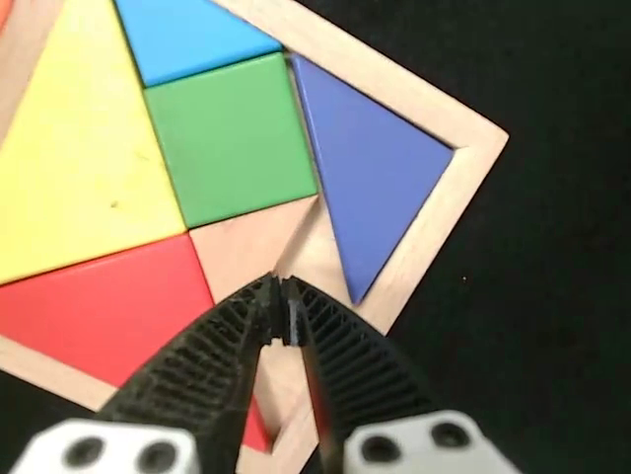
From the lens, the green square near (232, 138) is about 5 in away.
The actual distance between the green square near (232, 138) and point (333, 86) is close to 1 in.
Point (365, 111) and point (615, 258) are 3 in apart.
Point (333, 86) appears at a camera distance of 4 in.
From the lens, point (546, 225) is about 5 in away.
